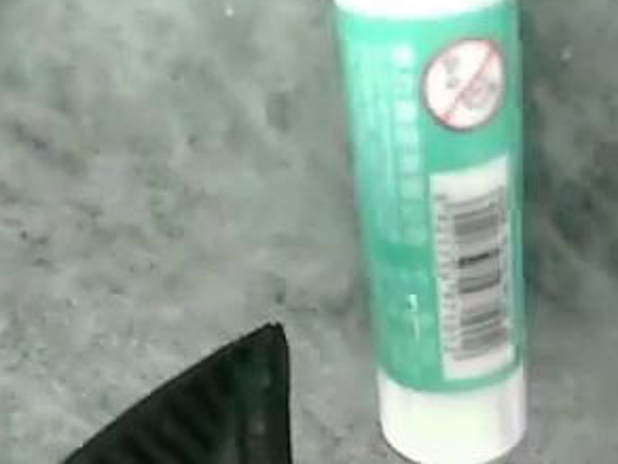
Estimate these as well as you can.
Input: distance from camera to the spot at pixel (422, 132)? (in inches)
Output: It's roughly 4.1 in from the lens.
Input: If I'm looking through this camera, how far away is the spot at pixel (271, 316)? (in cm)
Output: Around 14.2 cm.
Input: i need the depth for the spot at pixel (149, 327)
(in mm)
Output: Roughly 145 mm from the viewpoint.
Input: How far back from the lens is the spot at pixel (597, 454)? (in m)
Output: It's 0.149 m away.
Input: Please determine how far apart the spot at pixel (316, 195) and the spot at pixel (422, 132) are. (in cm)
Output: That's roughly 2.9 cm.
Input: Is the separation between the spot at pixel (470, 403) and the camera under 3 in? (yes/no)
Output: no
